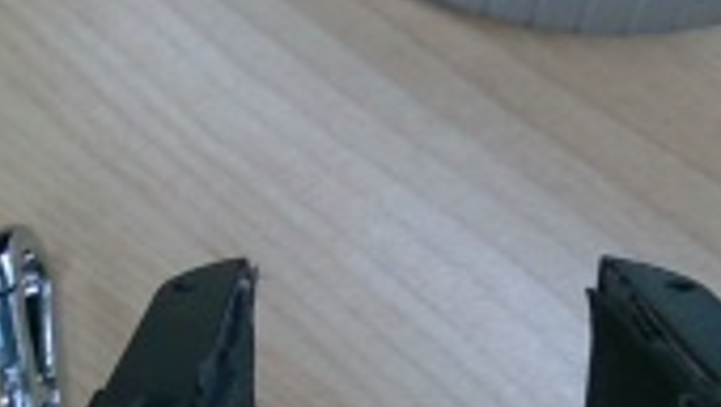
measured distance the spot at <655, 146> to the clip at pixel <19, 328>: 0.133 meters
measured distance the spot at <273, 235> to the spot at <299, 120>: 0.027 meters
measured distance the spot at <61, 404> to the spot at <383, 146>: 0.084 meters
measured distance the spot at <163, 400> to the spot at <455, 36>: 0.148 meters
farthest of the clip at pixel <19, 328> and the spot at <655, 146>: the spot at <655, 146>
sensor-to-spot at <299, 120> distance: 0.200 meters
